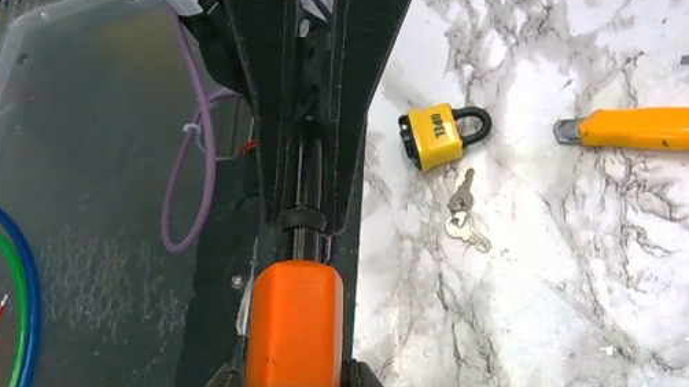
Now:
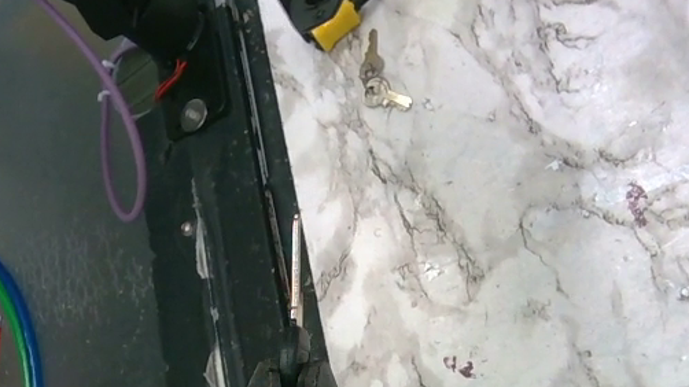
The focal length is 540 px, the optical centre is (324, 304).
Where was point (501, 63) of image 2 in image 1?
[582, 243]
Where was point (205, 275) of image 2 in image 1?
[242, 332]
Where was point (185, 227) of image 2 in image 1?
[236, 280]
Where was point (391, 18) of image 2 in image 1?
[491, 165]
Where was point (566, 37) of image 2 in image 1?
[645, 242]
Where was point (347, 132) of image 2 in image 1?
[422, 250]
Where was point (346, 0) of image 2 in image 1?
[455, 136]
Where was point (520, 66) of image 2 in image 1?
[599, 252]
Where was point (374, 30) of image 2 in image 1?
[471, 170]
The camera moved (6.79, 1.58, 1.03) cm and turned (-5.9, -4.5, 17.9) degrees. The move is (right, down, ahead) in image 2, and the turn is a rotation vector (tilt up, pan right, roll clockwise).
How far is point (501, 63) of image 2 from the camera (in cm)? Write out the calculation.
Same point in image 1: (582, 243)
Lens distortion: small
With the camera's turn undone = (582, 243) rotated by (5.9, 4.5, -17.9) degrees = (600, 94)
Disparity in x = 600 - 501 = 99 px
Pixels from centre = 600 - 324 = 276 px
Depth = (focal length * move right - pixels from centre * move ahead) / disparity = (540 * 6.79 - 276 * 1.03) / 99 = (3666.6 - 284.28) / 99 = 3382.32 / 99 = 34.2 cm
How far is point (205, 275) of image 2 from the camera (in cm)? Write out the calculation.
Same point in image 1: (242, 332)
Lens distortion: small
With the camera's turn undone = (242, 332) rotated by (5.9, 4.5, -17.9) degrees = (288, 294)
Disparity in x = 288 - 205 = 83 px
Pixels from centre = 288 - 324 = -36 px
Depth = (focal length * move right - pixels from centre * move ahead) / disparity = (540 * 6.79 - (-36) * 1.03) / 83 = (3666.6 - (-37.08)) / 83 = 3703.68 / 83 = 44.6 cm
